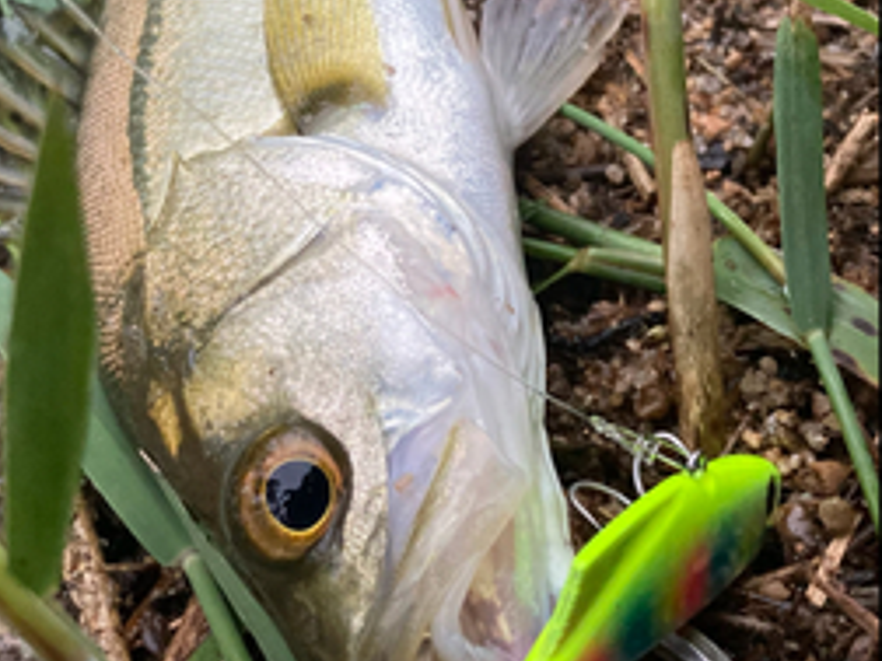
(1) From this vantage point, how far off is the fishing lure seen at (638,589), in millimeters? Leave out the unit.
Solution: 357
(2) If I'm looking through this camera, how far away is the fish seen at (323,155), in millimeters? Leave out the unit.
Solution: 448
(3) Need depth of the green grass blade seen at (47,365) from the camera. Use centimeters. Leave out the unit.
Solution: 28.9
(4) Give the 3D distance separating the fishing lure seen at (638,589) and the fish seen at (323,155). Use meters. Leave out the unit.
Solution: 0.132
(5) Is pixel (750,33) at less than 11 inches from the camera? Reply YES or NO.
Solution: NO
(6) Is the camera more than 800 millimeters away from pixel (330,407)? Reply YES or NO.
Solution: NO
